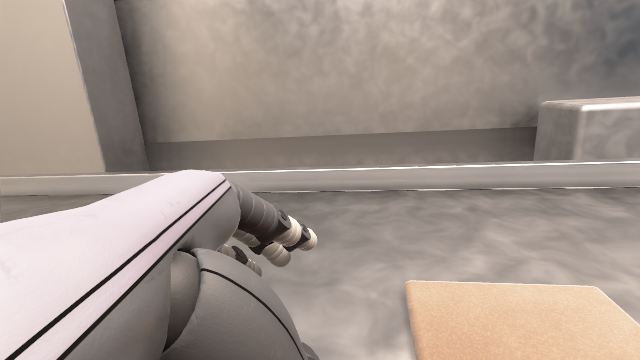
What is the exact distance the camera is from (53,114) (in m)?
1.206

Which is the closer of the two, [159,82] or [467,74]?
[467,74]

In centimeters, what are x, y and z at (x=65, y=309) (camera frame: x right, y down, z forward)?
(-3.7, 1.9, 4.6)

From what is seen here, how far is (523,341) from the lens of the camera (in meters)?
0.244

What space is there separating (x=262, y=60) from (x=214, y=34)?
223mm

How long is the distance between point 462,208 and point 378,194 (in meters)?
0.159

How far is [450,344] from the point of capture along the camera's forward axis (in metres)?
0.245

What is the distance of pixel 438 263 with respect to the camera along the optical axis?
381 millimetres

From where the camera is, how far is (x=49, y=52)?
113.9 cm

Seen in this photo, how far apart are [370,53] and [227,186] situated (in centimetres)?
124.6

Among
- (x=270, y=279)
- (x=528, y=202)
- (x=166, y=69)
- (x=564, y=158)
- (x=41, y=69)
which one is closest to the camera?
(x=270, y=279)

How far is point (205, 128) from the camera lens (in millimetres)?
1428

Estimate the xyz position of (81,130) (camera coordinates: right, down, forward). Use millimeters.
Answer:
(-900, -187, 1207)

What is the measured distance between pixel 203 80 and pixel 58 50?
1.605 ft

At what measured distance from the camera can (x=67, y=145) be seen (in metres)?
1.235

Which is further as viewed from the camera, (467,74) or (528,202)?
(467,74)

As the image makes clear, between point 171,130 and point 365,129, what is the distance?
0.874 m

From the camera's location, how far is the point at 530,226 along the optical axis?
460 mm

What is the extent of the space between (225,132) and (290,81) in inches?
14.59

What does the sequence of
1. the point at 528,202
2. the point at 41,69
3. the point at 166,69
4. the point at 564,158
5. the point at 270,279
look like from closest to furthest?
the point at 270,279, the point at 528,202, the point at 564,158, the point at 41,69, the point at 166,69

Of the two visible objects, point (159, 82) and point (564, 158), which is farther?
point (159, 82)

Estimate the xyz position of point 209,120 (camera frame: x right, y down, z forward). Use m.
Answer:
(-0.489, -0.263, 1.415)

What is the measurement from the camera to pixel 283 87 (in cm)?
132.6
